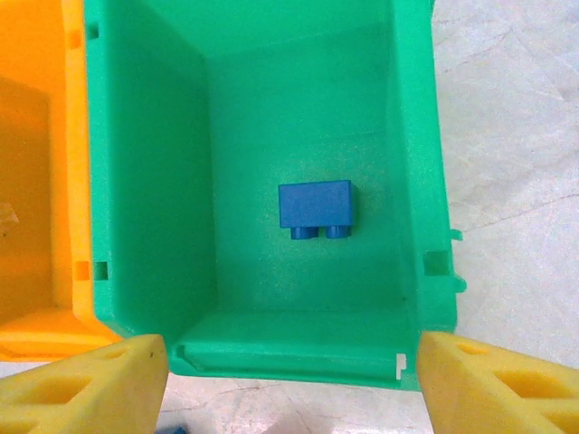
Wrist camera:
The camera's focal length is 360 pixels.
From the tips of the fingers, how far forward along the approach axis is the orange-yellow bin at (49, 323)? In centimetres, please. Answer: 8.1cm more.
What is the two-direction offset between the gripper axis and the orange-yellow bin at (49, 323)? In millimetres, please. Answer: It's 133mm to the left and 66mm down in the gripper's frame.
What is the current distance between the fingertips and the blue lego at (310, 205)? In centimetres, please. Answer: Looks like 7.2cm.
